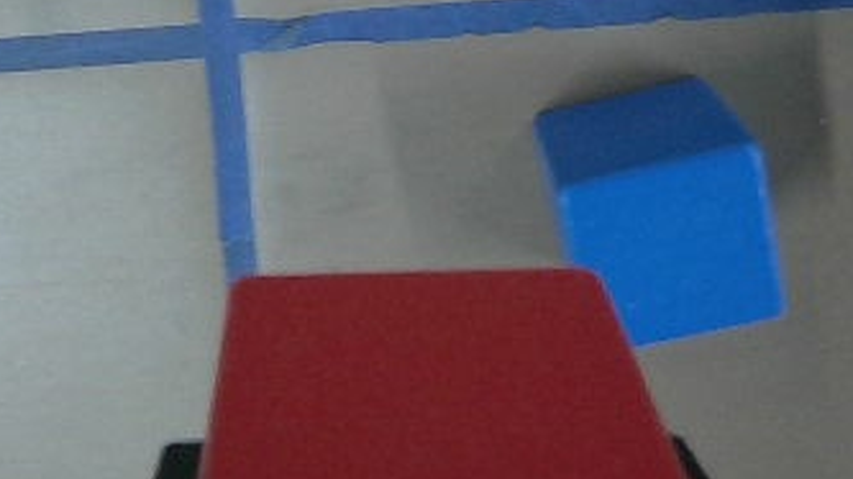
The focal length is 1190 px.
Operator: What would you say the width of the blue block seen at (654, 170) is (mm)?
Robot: 49 mm
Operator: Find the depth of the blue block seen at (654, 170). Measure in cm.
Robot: 28.6 cm
